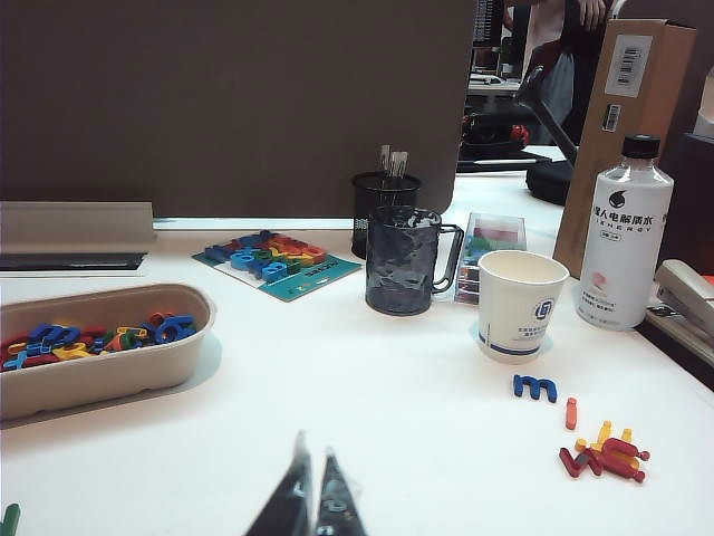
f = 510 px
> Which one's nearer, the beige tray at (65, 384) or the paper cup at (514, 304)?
the beige tray
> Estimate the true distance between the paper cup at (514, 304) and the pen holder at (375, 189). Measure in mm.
260 millimeters
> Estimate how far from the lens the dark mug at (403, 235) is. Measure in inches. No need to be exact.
19 inches
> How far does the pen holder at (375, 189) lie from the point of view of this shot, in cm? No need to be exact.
62 centimeters
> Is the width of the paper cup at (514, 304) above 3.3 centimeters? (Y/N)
Y
